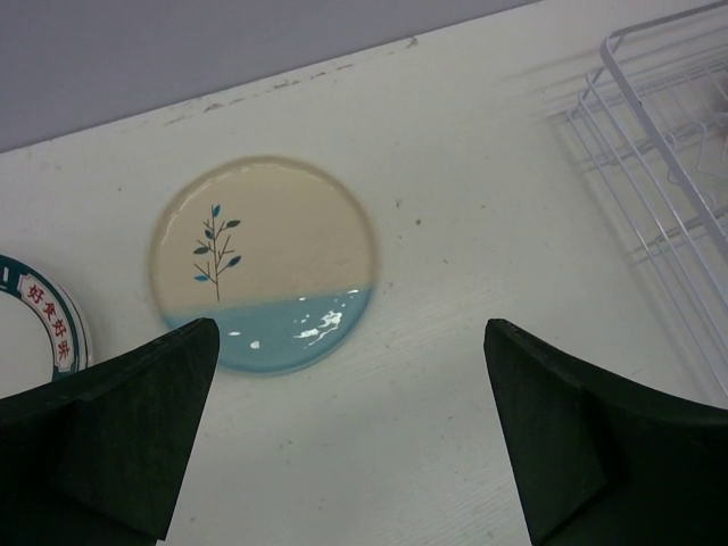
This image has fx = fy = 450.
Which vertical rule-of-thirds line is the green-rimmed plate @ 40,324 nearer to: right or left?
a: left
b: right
a
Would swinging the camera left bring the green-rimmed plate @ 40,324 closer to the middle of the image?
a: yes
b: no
a
